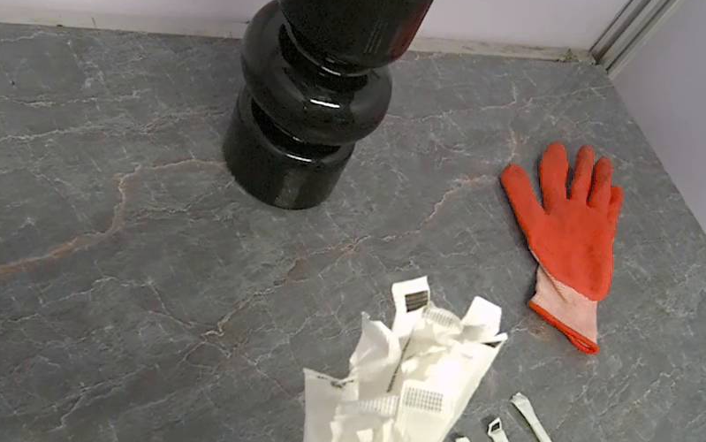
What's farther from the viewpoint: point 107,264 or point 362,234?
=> point 362,234
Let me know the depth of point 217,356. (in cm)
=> 36.7 cm
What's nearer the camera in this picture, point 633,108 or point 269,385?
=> point 269,385
